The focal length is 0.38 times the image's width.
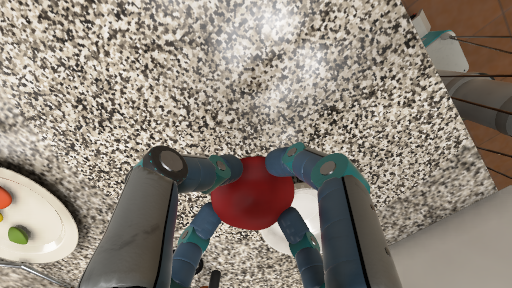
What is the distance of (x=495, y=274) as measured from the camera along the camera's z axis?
316mm

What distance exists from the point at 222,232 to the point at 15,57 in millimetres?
429

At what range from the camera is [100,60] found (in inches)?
11.19

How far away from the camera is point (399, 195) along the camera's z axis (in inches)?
15.23

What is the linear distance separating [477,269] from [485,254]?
2.9 cm

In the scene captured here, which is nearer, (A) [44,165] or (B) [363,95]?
(B) [363,95]

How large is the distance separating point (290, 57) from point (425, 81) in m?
0.20

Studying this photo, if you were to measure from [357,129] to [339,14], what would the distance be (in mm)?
167

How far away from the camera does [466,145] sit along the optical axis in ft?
1.12

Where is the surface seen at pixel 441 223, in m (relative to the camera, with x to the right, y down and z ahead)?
(0.370, 0.158, 0.407)

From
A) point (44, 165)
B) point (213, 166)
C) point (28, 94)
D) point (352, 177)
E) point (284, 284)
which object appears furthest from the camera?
point (284, 284)

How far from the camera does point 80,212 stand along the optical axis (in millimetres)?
406

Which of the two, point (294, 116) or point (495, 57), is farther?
point (495, 57)

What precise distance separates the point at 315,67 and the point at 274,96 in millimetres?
69

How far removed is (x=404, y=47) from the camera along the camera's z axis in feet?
0.91

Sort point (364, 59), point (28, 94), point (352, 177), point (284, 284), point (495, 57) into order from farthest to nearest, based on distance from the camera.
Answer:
point (495, 57)
point (284, 284)
point (28, 94)
point (364, 59)
point (352, 177)

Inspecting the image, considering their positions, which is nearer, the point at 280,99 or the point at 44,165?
the point at 280,99

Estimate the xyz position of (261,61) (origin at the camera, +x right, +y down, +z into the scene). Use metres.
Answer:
(0.008, -0.115, 0.285)

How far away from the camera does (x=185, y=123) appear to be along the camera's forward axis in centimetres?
32.4

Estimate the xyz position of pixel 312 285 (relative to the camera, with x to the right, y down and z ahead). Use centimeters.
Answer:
(2.8, 7.1, 10.2)

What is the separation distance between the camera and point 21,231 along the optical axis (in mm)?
407

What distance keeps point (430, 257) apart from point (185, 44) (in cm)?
55.7

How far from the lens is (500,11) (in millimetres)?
1062
